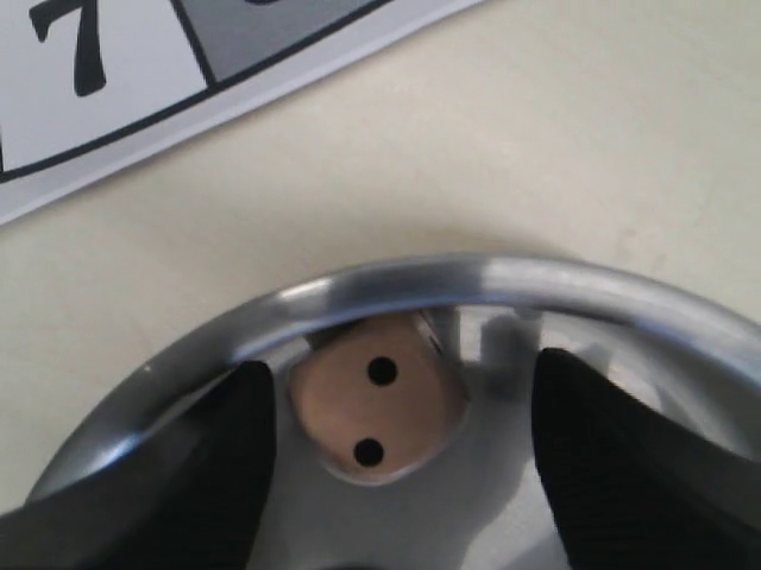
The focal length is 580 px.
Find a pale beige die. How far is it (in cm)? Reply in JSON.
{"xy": [376, 397], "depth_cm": 10.9}
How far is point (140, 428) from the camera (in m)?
0.098
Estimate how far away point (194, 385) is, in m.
0.098
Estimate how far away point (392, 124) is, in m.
0.132
